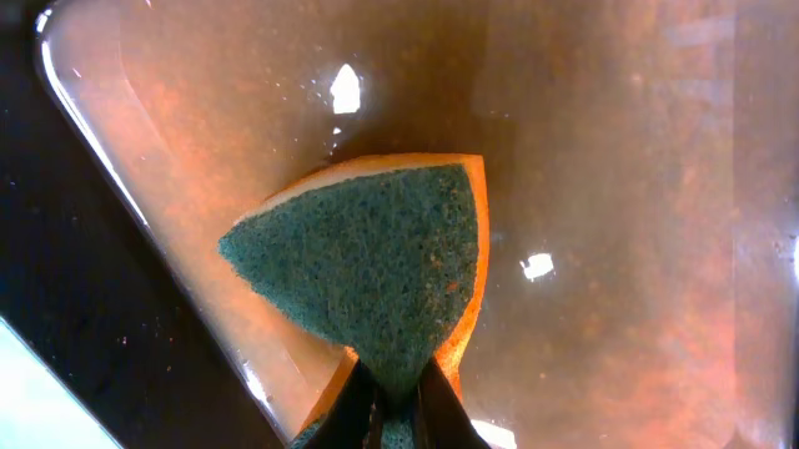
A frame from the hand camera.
- how far r the fingers from the green-and-orange sponge located at (376, 267)
Use meters.
- It measures 0.031 m.
